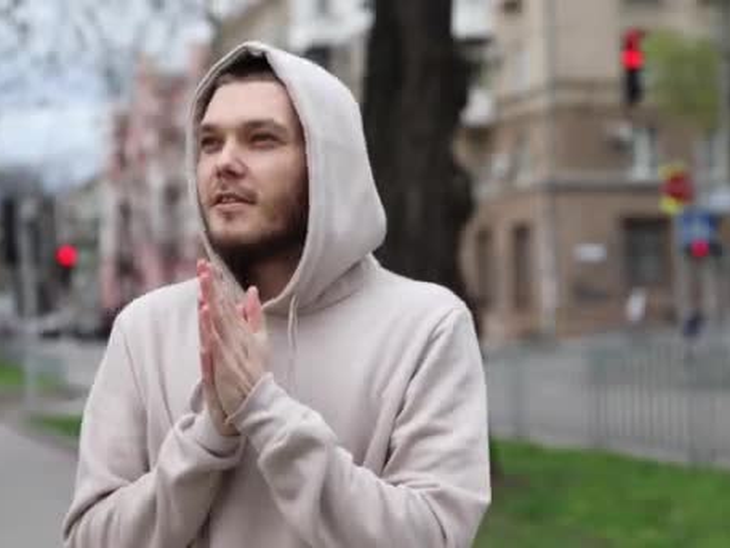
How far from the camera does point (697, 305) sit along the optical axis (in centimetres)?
4729

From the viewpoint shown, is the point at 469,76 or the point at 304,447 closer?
the point at 304,447

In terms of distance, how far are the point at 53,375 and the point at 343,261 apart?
125 feet

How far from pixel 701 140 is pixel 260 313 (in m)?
47.5

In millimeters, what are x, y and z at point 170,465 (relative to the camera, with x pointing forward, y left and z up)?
(2433, 275, -270)

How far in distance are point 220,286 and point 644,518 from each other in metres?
8.64

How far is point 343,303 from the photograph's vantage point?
8.62 feet

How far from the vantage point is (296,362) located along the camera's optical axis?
100 inches

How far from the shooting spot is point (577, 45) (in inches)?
1914

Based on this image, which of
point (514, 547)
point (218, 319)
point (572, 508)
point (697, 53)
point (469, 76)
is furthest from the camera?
point (697, 53)

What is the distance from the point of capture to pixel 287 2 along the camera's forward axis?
218 feet

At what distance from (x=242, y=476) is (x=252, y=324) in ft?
0.85

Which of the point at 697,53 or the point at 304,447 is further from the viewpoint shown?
the point at 697,53

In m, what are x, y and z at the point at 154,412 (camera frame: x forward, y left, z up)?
(2.60, 0.32, -0.21)

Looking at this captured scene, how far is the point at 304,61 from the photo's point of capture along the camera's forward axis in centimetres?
260

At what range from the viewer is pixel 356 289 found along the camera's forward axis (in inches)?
104

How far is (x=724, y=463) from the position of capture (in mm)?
14418

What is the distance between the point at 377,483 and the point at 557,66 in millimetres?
47039

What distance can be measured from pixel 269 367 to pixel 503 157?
49908 mm

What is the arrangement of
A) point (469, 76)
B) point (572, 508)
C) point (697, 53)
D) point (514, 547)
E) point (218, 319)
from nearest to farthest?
point (218, 319)
point (514, 547)
point (572, 508)
point (469, 76)
point (697, 53)

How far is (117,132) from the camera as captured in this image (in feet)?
191

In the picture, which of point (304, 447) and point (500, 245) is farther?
point (500, 245)

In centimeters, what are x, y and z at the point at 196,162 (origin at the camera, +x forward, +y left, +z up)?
(265, 26, 17)
